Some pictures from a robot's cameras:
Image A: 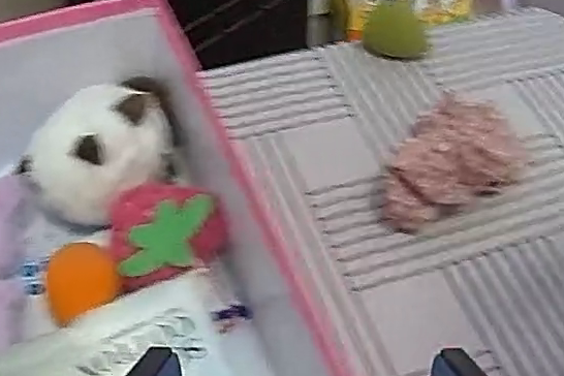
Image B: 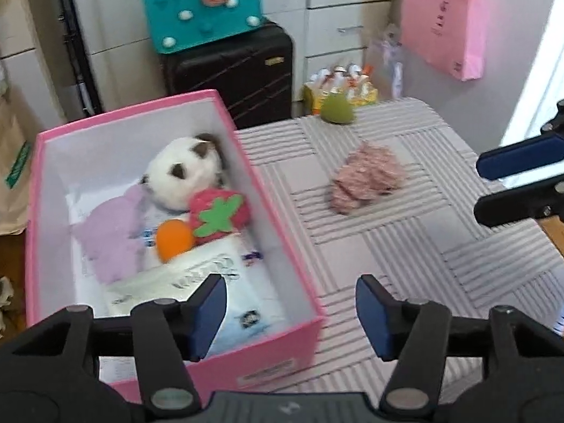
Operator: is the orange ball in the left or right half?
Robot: left
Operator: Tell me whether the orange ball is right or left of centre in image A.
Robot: left
